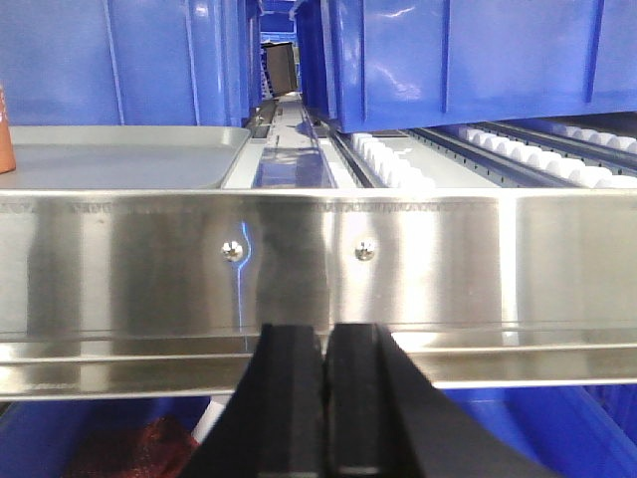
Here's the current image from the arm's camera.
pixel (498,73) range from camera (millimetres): 605
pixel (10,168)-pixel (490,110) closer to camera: pixel (10,168)
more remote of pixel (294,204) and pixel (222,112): pixel (222,112)
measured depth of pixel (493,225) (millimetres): 218
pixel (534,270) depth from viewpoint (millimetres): 225
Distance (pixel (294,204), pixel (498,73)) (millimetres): 491
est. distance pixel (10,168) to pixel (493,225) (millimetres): 303
